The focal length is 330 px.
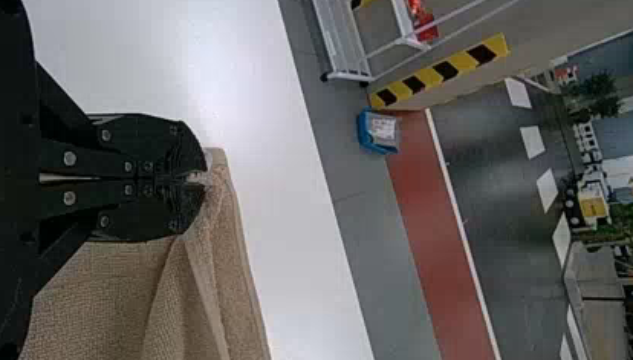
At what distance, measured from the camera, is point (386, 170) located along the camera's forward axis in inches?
81.39

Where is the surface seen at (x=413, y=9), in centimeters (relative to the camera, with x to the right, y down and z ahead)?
(47.5, -83.1, 160.3)

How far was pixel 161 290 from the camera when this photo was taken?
0.233 meters

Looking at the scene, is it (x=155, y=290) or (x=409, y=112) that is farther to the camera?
(x=409, y=112)

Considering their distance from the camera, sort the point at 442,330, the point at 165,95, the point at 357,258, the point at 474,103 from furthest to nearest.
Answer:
the point at 474,103
the point at 442,330
the point at 357,258
the point at 165,95

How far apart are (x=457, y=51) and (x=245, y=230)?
176.2 centimetres

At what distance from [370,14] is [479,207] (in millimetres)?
2150

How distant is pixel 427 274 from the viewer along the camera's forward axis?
2.153 m

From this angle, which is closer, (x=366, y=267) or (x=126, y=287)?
(x=126, y=287)

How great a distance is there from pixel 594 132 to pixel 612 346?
8148 millimetres

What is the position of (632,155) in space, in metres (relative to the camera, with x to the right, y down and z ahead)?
(10.744, -0.833, 11.149)

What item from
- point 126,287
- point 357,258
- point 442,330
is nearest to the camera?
point 126,287

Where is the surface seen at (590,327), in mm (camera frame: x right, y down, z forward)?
(4624, 2475, 5538)

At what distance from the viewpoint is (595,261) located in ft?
23.778

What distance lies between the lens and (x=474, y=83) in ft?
7.009

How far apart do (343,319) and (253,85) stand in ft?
0.893

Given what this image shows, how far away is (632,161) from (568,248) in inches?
314.79

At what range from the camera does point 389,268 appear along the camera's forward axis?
1.848 metres

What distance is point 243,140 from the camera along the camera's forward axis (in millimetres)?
325

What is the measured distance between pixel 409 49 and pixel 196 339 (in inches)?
75.06

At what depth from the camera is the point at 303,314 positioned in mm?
329

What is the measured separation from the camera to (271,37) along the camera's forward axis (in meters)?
0.384
